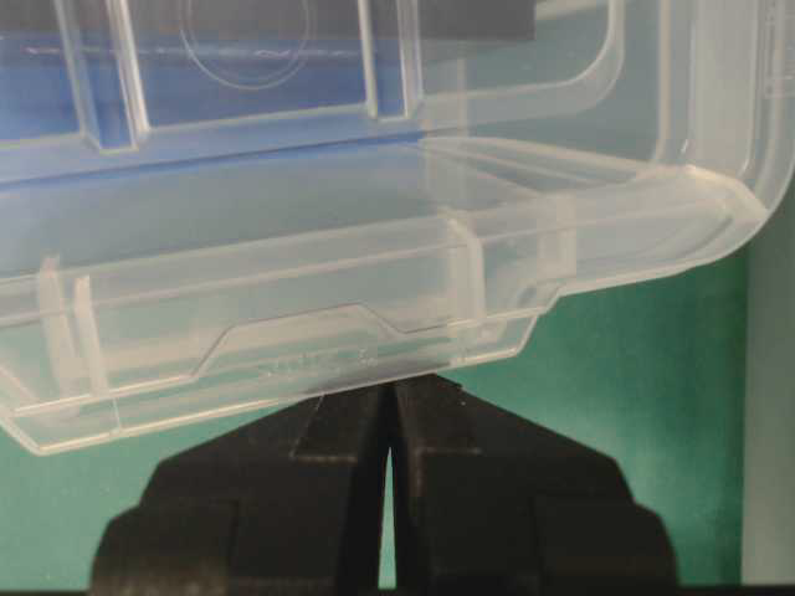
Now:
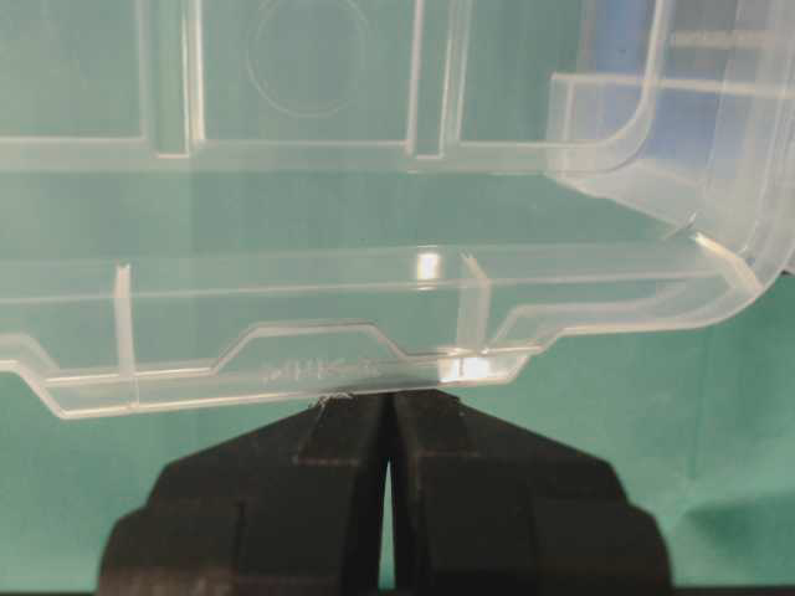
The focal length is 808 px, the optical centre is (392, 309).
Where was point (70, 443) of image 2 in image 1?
out of view
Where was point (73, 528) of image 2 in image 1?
out of view
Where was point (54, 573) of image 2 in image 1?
out of view
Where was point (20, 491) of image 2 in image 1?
out of view
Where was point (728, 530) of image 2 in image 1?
out of view
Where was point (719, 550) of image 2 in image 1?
out of view
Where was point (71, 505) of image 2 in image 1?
out of view
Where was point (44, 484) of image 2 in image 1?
out of view
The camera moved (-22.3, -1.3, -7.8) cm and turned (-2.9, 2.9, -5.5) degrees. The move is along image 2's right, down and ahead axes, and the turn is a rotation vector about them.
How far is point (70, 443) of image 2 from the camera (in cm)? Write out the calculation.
Same point in image 1: out of view, so can't triangulate
Depth: about 31.4 cm
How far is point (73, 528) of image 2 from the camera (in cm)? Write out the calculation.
Same point in image 1: out of view, so can't triangulate
Depth: about 32.4 cm
